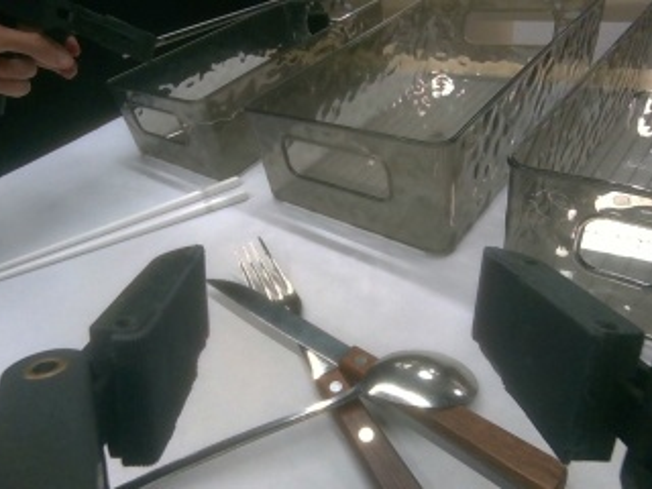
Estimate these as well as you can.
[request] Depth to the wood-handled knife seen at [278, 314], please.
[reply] Somewhere near 24 centimetres.
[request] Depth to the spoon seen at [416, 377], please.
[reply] Somewhere near 19 centimetres.
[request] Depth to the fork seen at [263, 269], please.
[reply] Somewhere near 28 centimetres.
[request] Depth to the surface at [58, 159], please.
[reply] Somewhere near 48 centimetres.
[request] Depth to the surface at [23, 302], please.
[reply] Somewhere near 30 centimetres.
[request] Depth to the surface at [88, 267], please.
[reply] Somewhere near 32 centimetres.
